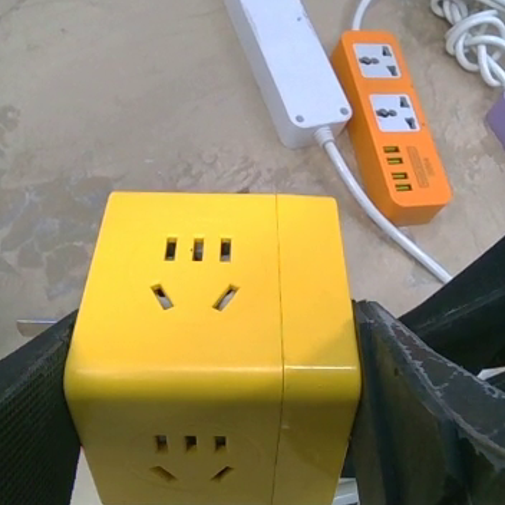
To reach the yellow cube socket, which is stationary, would the white power strip at (x=284, y=49) move closer to the camera or farther from the camera? Answer: Closer.
To bring the orange power strip at (x=406, y=185) to the white power strip at (x=284, y=49), is the motion to the right or to the left in the image? Answer: Left.
If the orange power strip at (x=406, y=185) stays put, does the yellow cube socket need a nudge closer to the camera or farther from the camera to meet it? Answer: Farther.
To bring the yellow cube socket to the orange power strip at (x=406, y=185), should the robot move it toward the left or the right side of the image? Answer: Right.
quick one: in the image, would the yellow cube socket go down or up to get to the white power strip at (x=284, y=49)? Answer: Up.
Is the width of the orange power strip at (x=406, y=185) shorter than 5in? Answer: Yep.
Determine whether the yellow cube socket is down or up from the orange power strip at (x=406, y=185) in the image. Answer: Down.
